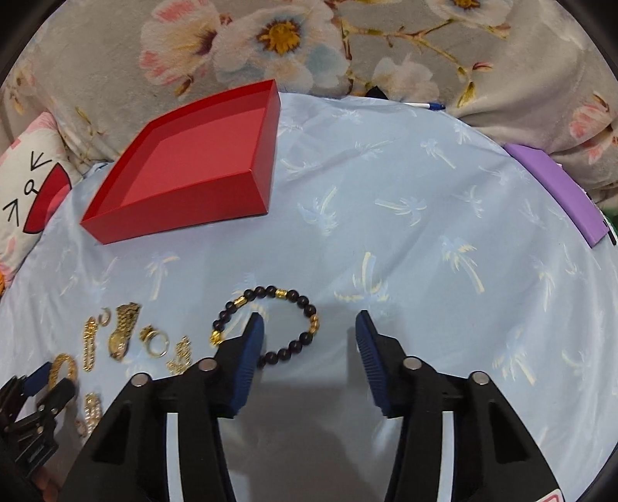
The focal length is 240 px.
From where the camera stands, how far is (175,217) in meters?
0.201

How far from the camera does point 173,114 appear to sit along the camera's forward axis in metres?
0.307

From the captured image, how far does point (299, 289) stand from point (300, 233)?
5.3 cm

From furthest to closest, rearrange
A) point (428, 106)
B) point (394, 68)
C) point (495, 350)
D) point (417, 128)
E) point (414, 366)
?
point (428, 106), point (394, 68), point (417, 128), point (495, 350), point (414, 366)

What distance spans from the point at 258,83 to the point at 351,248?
30.1 cm

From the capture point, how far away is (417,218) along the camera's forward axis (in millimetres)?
200

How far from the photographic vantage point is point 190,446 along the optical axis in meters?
0.042

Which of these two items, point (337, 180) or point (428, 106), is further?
point (428, 106)

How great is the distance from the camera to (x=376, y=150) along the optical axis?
24.3 cm

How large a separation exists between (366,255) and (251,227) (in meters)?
0.101

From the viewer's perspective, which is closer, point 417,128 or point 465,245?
point 465,245

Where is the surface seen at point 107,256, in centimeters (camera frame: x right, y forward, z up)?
(-24.4, 21.1, 0.4)

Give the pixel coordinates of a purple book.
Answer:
[556, 189]

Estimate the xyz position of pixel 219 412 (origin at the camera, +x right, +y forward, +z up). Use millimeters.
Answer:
(-30, 64, -51)

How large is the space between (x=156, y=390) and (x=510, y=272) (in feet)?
0.821

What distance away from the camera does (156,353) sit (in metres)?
0.141

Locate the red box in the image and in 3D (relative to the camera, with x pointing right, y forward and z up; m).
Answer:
(178, 216), at (-0.126, 0.201, 0.041)

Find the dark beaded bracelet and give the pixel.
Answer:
[286, 294]

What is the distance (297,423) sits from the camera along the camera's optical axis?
11.1 centimetres

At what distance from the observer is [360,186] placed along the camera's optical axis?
224 millimetres
